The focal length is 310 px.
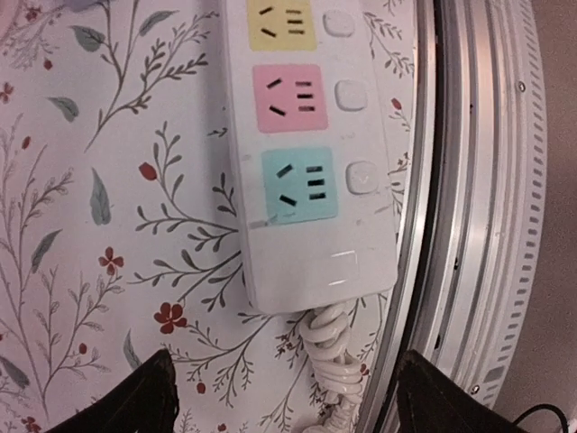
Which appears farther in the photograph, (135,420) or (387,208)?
(387,208)

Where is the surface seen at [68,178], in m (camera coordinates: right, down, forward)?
(-0.122, -0.019, 0.143)

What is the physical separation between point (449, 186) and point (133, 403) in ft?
0.72

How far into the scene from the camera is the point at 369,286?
15.0 cm

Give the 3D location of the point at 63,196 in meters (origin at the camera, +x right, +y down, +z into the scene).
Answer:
(-0.125, -0.009, 0.142)

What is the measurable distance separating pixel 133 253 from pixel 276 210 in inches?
3.29

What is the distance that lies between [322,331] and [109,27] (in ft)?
0.70

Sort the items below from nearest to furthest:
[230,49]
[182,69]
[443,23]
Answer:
[230,49]
[182,69]
[443,23]

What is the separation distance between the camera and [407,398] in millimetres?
81

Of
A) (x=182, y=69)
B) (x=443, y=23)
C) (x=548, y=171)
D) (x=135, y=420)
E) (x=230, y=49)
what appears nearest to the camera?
(x=135, y=420)

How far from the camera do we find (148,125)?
5.97 inches

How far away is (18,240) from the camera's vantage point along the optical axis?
13.6 cm

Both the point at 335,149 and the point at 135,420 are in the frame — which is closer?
the point at 135,420

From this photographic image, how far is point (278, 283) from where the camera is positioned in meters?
0.14

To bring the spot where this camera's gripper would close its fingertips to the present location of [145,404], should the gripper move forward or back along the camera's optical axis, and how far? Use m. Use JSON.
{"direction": "back", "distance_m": 0.024}

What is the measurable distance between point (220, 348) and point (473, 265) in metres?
0.19

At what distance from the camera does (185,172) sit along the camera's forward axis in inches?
6.20

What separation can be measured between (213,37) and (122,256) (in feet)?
0.44

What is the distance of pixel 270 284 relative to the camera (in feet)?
0.46

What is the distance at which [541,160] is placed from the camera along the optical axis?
0.22m

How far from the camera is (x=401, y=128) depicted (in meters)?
0.18

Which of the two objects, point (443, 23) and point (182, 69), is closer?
point (182, 69)

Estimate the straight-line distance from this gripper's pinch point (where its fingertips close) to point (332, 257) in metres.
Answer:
0.06

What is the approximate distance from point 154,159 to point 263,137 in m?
0.06

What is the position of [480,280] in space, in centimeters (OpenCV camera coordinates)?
(15.3, 5.4, 20.6)

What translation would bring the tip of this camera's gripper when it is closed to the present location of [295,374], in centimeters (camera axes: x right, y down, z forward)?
(0.6, 5.0, 8.4)

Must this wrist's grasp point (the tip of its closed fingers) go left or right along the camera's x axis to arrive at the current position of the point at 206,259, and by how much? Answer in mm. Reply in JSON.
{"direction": "left", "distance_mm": 43}
